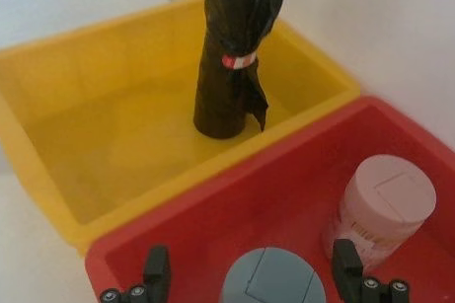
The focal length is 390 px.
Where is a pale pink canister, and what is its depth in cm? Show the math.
Pixel: (381, 204)
Endpoints: (353, 174), (409, 237)
Span in pixels = √((409 − 353)² + (237 − 174)²) = 84 px
Actual span ≈ 4.9 cm
Distance = focal length × actual span / span in pixels = 390 × 4.9 / 84 = 22.8 cm
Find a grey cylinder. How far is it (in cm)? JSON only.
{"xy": [272, 289], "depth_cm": 17.9}
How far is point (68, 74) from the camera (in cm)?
31.5
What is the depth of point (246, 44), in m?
0.255
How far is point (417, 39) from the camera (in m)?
0.260
